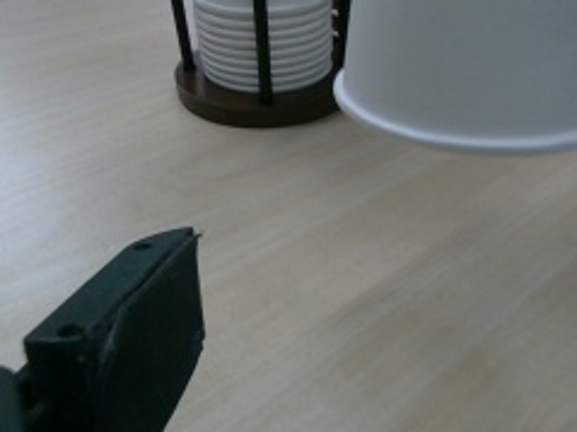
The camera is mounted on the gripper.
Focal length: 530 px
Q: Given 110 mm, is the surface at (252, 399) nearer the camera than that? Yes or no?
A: No.
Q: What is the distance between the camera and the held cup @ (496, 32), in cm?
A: ~10.7 cm.
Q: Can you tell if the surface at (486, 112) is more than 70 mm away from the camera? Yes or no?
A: Yes.
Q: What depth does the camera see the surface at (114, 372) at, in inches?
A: ~2.8 in.
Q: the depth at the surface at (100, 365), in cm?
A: ~6.8 cm.
